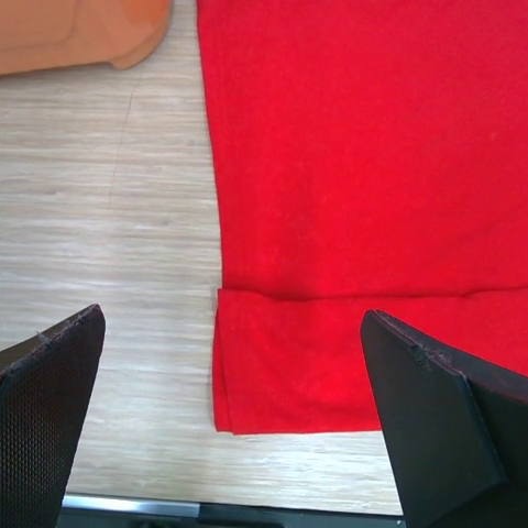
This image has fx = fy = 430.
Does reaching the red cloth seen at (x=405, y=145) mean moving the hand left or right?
right

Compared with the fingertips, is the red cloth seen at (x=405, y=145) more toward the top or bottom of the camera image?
top

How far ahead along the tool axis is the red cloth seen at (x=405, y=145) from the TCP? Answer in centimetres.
21.8 centimetres

